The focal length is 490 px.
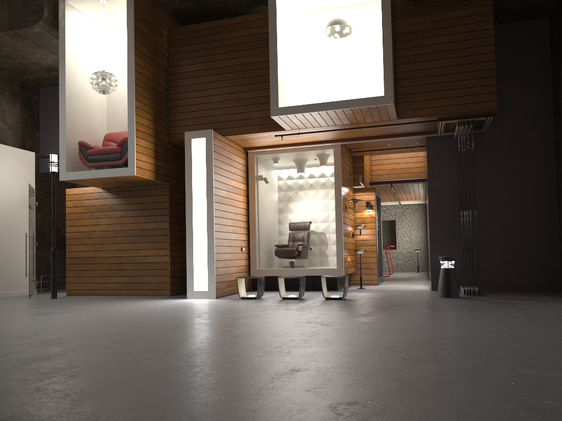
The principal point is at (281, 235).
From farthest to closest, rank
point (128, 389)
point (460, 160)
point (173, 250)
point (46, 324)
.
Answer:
point (173, 250)
point (460, 160)
point (46, 324)
point (128, 389)

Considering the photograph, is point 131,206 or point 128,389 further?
point 131,206

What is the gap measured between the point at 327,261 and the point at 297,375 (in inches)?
338

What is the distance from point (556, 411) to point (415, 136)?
25.3 feet

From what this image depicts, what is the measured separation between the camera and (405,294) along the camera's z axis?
8.88m

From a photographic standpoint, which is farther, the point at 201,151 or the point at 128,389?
the point at 201,151

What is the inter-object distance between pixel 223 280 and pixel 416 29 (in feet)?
18.4

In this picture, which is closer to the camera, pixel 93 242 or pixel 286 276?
pixel 286 276

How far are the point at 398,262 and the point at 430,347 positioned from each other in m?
15.3

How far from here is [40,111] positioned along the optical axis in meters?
12.2

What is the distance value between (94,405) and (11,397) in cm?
58

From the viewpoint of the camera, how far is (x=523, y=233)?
356 inches

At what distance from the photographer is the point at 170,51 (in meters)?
9.72

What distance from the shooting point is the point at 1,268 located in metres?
10.1

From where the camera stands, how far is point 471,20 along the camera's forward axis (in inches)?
319

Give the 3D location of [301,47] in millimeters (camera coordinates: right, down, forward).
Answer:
(412, -3748, 9741)

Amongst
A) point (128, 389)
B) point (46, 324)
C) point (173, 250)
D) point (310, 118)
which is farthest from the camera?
point (173, 250)

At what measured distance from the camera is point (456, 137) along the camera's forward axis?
882cm

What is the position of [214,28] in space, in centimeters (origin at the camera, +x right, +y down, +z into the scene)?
(-129, -402, 945)

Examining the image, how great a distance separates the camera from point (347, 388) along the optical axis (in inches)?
109

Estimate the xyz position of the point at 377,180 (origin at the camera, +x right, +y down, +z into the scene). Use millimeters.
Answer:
(2537, -1443, 12805)

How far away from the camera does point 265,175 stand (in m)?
11.1

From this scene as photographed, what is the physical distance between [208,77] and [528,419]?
862 cm
